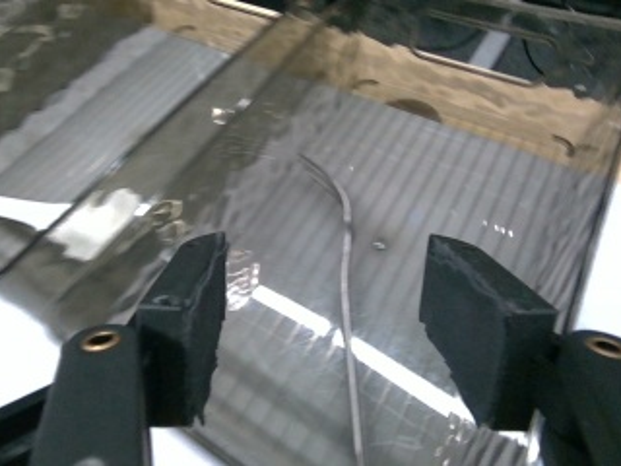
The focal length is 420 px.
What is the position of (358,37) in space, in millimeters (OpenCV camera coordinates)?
(32, -134, 291)

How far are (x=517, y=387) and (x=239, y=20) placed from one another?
0.33 meters

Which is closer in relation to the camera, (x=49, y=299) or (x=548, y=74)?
(x=49, y=299)

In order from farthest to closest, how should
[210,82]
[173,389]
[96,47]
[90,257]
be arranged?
[96,47] > [210,82] > [90,257] > [173,389]

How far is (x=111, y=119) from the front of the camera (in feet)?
1.00

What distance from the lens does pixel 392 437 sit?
188 mm

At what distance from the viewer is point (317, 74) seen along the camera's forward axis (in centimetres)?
26.9

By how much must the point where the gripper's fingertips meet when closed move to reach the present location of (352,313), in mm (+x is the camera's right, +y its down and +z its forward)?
(20, 35, 107)

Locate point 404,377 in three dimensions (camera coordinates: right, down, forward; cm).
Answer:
(4.4, 6.8, 20.2)

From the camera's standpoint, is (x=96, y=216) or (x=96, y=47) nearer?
(x=96, y=216)

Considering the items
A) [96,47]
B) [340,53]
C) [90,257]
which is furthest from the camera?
[96,47]

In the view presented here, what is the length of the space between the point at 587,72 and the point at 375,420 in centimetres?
22.4

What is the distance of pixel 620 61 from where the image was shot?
23.4 cm

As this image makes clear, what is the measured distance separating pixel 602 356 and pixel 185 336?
0.06 metres

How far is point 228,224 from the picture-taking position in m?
0.23

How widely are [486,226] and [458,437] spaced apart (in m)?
0.11

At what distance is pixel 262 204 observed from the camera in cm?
25.6

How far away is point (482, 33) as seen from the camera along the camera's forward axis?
263 millimetres

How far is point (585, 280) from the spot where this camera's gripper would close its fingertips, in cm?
9.5

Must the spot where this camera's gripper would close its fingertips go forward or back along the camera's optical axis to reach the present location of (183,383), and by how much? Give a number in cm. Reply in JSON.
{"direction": "back", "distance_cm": 4.4}

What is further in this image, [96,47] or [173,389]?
[96,47]

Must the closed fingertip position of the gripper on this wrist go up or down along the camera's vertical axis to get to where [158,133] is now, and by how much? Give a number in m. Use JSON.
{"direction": "up", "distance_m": 0.053}

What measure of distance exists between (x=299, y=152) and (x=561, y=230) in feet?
0.50

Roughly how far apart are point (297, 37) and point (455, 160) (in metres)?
0.12

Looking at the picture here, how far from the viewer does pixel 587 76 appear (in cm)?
25.0

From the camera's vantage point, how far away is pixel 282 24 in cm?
23.7

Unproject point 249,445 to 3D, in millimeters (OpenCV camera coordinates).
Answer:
(-28, 95, 187)
